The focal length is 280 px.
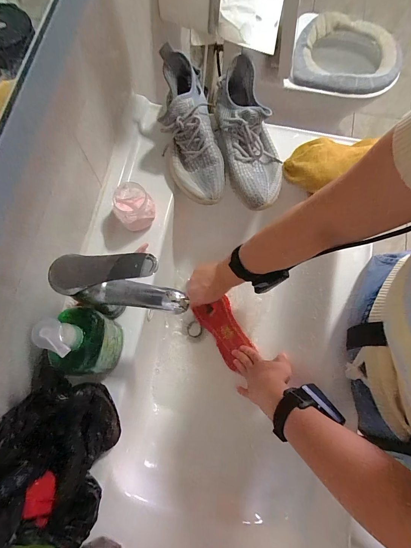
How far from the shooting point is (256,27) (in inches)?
26.97

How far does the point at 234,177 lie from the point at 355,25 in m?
1.20

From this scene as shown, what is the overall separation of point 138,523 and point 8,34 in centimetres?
178.7

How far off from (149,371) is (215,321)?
169mm

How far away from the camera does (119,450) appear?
0.39 meters

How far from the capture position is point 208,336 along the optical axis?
0.57 meters

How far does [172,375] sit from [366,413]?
1.059 feet

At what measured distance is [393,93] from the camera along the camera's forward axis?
59.46 inches

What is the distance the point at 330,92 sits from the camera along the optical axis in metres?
1.14

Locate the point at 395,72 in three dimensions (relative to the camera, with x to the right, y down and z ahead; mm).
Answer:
(690, -720, 1118)

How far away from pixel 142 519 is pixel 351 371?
0.36 meters

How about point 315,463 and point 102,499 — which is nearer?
point 315,463

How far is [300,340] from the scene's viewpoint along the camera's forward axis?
499 millimetres

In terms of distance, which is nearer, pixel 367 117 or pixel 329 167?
pixel 329 167

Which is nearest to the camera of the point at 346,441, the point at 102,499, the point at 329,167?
the point at 346,441

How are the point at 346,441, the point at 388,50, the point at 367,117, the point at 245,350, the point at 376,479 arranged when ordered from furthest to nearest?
the point at 367,117 → the point at 388,50 → the point at 245,350 → the point at 346,441 → the point at 376,479

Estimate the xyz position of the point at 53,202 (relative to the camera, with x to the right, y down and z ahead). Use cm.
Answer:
(-21.1, -9.5, 39.0)

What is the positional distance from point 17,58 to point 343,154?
155.2 cm

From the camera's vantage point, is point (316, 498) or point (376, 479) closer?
point (376, 479)

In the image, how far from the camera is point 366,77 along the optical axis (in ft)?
3.64

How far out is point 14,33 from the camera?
1.27 m

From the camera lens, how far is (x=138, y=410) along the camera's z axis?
45.2cm

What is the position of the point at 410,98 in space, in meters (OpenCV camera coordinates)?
(1.049, -0.885, 1.561)
